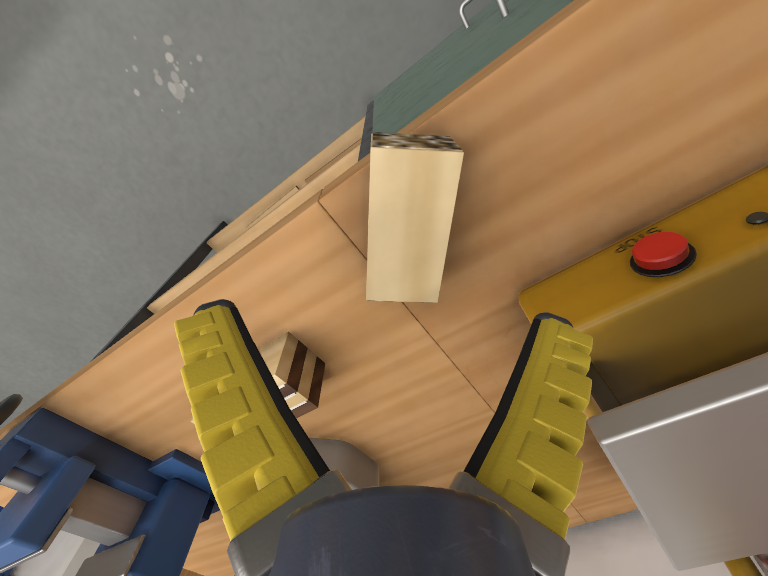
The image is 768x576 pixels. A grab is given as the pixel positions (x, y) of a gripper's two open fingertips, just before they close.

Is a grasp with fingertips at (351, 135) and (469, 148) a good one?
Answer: No

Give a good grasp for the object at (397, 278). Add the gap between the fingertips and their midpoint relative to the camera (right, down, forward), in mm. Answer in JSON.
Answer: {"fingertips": [[352, 213], [457, 217]], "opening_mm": 72, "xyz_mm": [14, -49, 233]}

